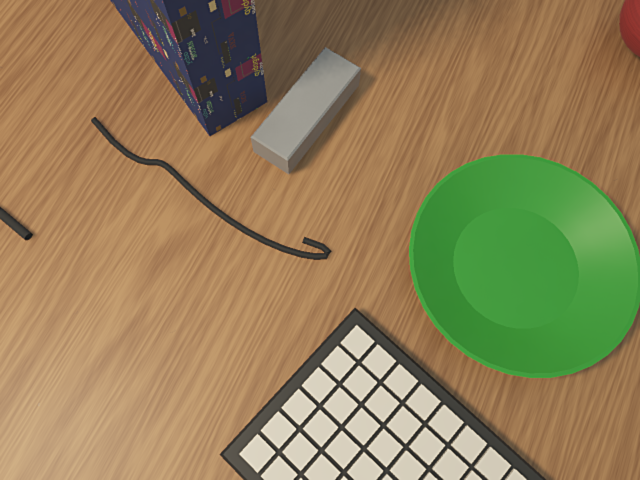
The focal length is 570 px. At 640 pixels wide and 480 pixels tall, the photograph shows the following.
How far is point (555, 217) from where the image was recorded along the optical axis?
0.422 metres

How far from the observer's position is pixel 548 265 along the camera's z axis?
413 mm

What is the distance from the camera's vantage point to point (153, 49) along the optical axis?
1.424ft

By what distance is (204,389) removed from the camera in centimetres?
38.5

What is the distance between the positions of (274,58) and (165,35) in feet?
0.425

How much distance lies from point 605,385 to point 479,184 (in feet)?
0.539

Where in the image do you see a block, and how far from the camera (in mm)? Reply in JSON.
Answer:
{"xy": [306, 110], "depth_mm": 425}

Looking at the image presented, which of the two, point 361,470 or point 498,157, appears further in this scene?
point 498,157

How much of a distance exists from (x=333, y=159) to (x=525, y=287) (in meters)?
0.171

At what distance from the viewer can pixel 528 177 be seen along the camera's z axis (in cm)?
42.2

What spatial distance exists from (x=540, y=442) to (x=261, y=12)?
0.398 metres

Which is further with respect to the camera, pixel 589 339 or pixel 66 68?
pixel 66 68

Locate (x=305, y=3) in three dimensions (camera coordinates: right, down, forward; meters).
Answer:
(-0.012, -0.203, 0.488)

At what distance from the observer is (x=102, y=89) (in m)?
0.458

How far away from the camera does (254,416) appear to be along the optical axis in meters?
0.369

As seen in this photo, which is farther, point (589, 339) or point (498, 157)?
point (498, 157)

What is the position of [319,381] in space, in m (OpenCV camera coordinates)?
(0.000, 0.093, 0.372)

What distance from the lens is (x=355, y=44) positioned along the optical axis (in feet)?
1.561
